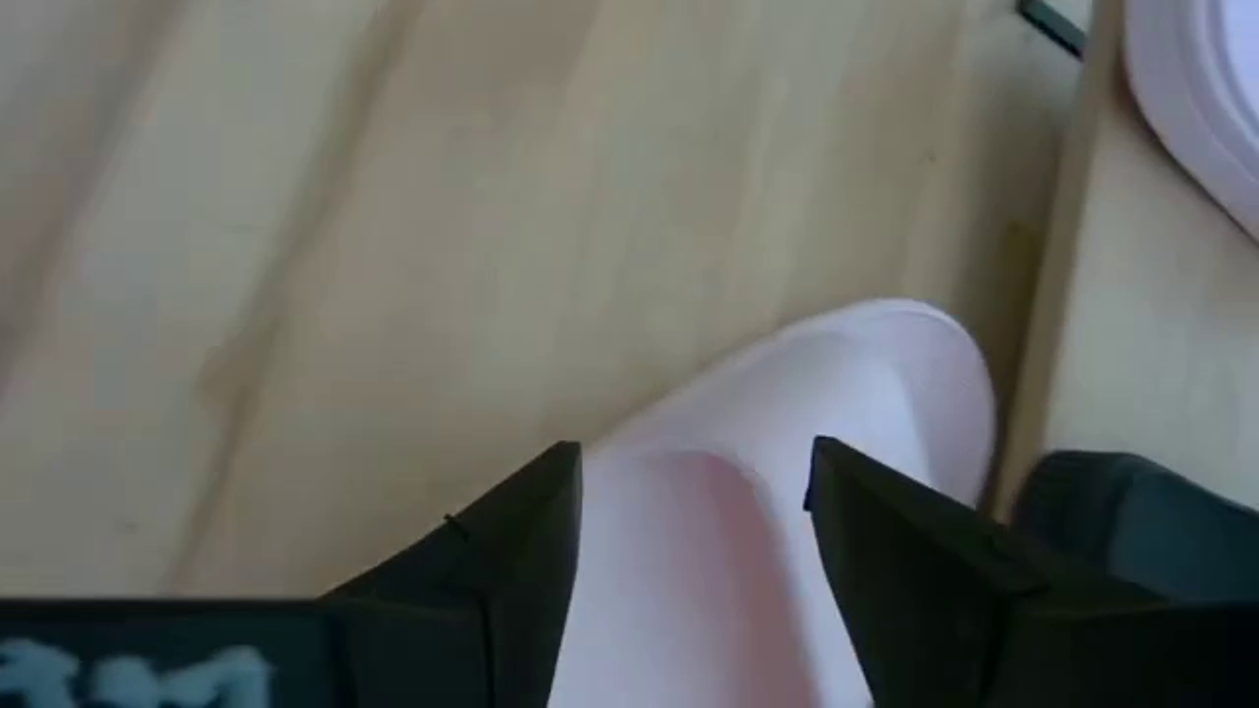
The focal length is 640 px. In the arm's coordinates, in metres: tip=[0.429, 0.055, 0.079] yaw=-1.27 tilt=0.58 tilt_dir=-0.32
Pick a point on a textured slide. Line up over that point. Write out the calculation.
Textured slide: at (1191, 38)
Going straight down, the gripper lands at: (561, 449)
Gap right in the picture ~ 0.176 m
Gap up in the picture ~ 0.125 m
Picture right, in the arm's axes = (cos(yaw), sin(yaw)) = (cos(-1.27), sin(-1.27)) = (0.296, -0.955)
Picture up, in the arm's axes = (-sin(yaw), cos(yaw)) = (0.955, 0.296)
Move = gap right * picture right + gap up * picture up = 0.176 * (0.296, -0.955) + 0.125 * (0.955, 0.296) = (0.171, -0.131) m
Goal = tip + move = (0.429, 0.055) + (0.171, -0.131) = (0.600, -0.076) m
Length of the move = sqrt(0.171**2 + (-0.131)**2) = 0.215 m
Lined up to begin with (within 0.02 m)? 0.215 >= 0.02, so no
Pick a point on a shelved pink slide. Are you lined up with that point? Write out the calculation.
Shelved pink slide: at (705, 626)
Going straight down, the gripper lands at: (561, 449)
Gap right in the picture ~ 0.036 m
Gap up in the picture ~ -0.049 m
Picture right, in the arm's axes = (cos(yaw), sin(yaw)) = (cos(-1.27), sin(-1.27)) = (0.296, -0.955)
Picture up, in the arm's axes = (-sin(yaw), cos(yaw)) = (0.955, 0.296)
Move = gap right * picture right + gap up * picture up = 0.036 * (0.296, -0.955) + (-0.049) * (0.955, 0.296) = (-0.036, -0.049) m
Goal = tip + move = (0.429, 0.055) + (-0.036, -0.049) = (0.393, 0.006) m
Length of the move = sqrt((-0.036)**2 + (-0.049)**2) = 0.061 m
Lined up (within 0.02 m)? 0.061 >= 0.02, so no
